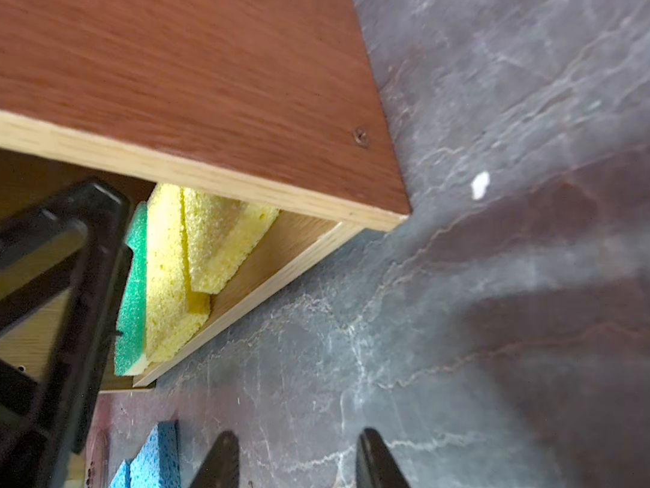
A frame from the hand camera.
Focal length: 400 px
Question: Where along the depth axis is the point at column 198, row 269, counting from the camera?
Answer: The camera is 20.1 cm from the point at column 198, row 269.

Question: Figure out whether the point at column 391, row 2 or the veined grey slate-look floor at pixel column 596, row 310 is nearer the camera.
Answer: The veined grey slate-look floor at pixel column 596, row 310, by the look of it.

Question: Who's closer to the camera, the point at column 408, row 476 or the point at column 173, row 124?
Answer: Looks like the point at column 173, row 124.

